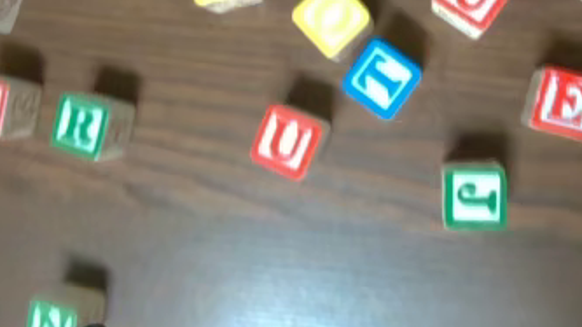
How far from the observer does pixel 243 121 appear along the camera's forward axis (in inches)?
12.89

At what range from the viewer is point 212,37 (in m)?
0.33

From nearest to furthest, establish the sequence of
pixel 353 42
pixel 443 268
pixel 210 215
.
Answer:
pixel 353 42 → pixel 443 268 → pixel 210 215

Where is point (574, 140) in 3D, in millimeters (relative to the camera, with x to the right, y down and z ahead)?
(150, -12, 287)

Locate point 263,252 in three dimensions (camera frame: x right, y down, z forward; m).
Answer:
(-0.015, 0.052, 0.333)

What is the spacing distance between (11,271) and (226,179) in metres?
0.15

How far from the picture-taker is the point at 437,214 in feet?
1.01

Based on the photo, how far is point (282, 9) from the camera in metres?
0.32

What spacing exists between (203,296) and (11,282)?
0.13m

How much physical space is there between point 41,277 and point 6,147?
8.3cm

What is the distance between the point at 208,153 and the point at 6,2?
0.15 metres

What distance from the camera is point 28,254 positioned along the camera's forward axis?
0.37 meters

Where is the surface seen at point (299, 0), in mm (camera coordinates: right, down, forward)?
(5, -90, 313)

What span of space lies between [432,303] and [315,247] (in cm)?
7.3

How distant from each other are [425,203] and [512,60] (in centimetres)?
9.0

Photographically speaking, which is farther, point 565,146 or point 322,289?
point 322,289

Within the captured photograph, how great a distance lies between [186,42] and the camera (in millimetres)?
330

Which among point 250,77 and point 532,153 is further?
point 250,77

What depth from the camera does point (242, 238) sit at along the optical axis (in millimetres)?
335

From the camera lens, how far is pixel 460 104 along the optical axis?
29.9cm

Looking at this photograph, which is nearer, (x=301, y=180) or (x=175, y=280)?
(x=301, y=180)

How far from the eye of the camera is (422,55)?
0.986 ft

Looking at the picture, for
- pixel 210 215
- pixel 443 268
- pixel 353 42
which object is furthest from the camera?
pixel 210 215
